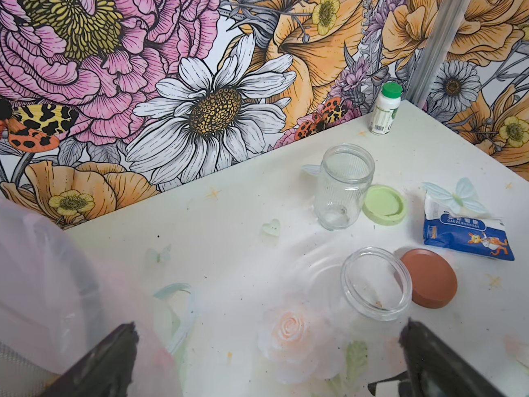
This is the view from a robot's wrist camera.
In the approach direction, what's the distance between the fingertips and the brown lid? The along-axis distance from the fingertips to the brown lid works out to 241 mm.
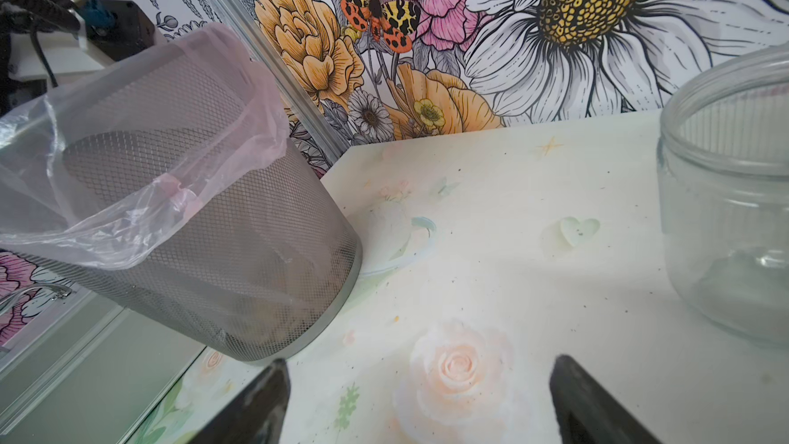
In the approach direction, what's the distance between the fingertips and the jar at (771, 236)? The along-axis distance from the fingertips to the jar works out to 35 mm.
